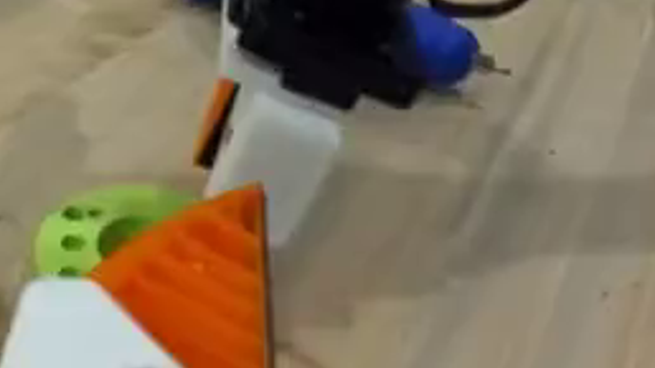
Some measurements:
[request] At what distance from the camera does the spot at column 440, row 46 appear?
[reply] roughly 57.3 cm
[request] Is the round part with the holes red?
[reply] No, it's green.
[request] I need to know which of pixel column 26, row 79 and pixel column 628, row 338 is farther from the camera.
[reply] pixel column 26, row 79
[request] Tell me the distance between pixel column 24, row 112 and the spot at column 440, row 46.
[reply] roughly 25.2 cm
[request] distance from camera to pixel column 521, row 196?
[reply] roughly 51.0 cm
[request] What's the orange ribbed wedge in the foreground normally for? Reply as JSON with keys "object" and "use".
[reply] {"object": "orange ribbed wedge", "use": "gripper finger for grasping objects"}
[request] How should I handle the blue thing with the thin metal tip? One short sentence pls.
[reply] Hold it by the blue body and keep clear of the metal tip.
